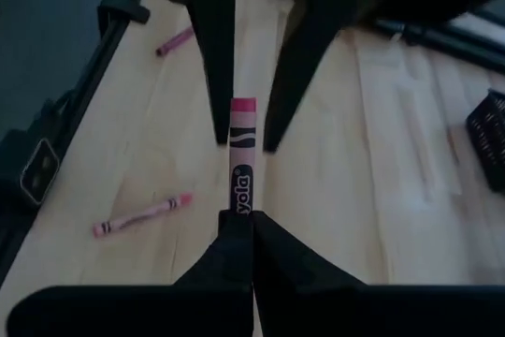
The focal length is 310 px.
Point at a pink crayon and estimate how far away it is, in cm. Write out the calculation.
Position in the image: (103, 228)
Edge pixels: (94, 232), (192, 197)
Apparent size = √((192 − 94)² + (232 − 197)²) = 104 px
Real size ≈ 9.1 cm
Depth = focal length × real size / apparent size = 310 × 9.1 / 104 = 27.1 cm
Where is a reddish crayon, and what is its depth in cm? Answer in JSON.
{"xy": [242, 126], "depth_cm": 9.9}
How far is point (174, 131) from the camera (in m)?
0.33
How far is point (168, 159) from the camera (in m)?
0.31
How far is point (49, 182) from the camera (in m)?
0.25
